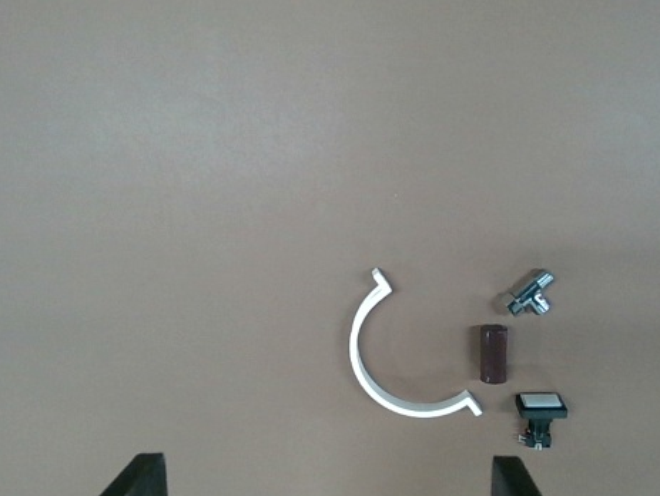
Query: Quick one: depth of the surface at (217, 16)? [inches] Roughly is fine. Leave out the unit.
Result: 23
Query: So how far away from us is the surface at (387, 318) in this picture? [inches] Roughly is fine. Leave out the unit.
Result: 24
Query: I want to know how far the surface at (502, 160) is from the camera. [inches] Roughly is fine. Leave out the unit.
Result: 23
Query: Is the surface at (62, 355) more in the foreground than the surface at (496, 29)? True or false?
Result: false
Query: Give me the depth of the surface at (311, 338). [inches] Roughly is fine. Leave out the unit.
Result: 25
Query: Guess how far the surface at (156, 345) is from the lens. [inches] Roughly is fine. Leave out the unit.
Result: 26
